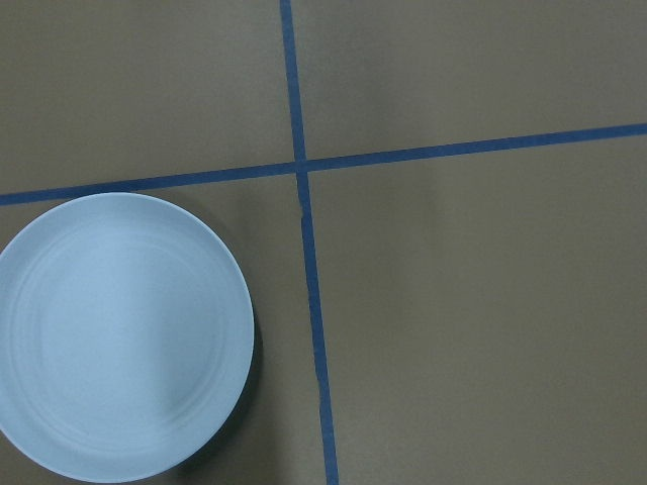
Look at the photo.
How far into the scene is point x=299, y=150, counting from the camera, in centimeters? 41.5 centimeters
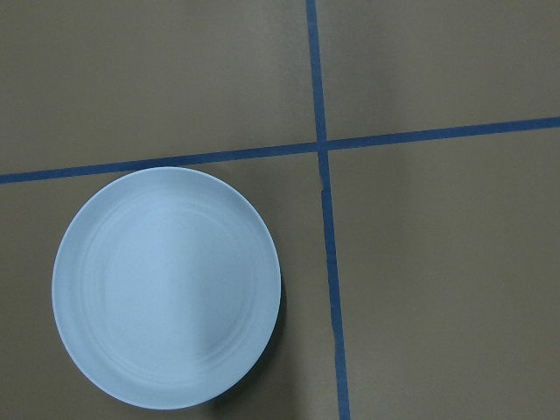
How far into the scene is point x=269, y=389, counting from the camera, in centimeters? 39.6 centimeters
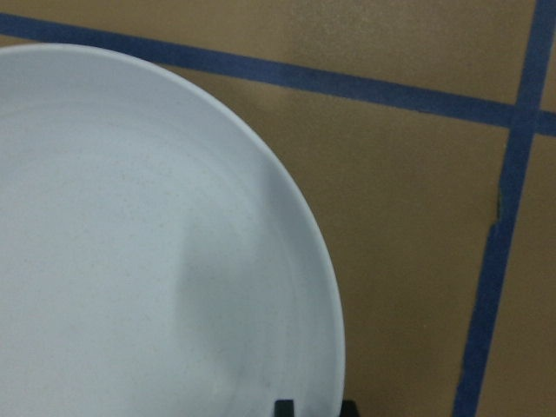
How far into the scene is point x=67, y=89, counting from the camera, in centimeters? 15.9 centimeters
